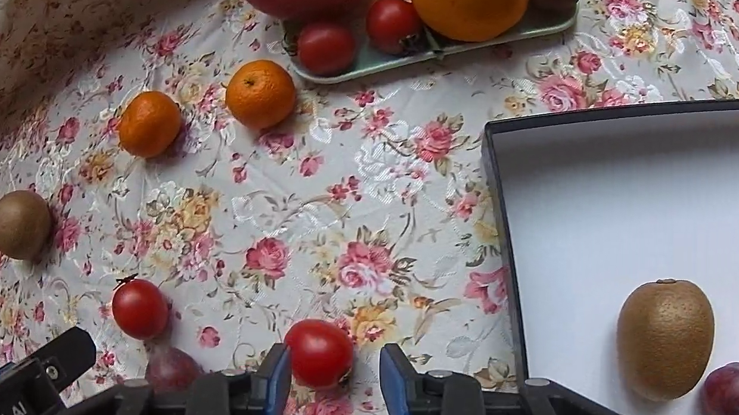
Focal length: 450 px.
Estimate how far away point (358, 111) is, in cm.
24.6
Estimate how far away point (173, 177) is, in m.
0.27
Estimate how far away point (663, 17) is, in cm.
20.5
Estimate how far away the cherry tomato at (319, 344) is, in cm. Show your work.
Real size: about 3.6 cm
Endpoints: (313, 318), (330, 389)
Size in the image = sqrt((330 - 313)^2 + (389 - 318)^2) = 73 px
Depth = focal length * real size / size in the image = 450 * 3.6 / 73 = 22.2 cm
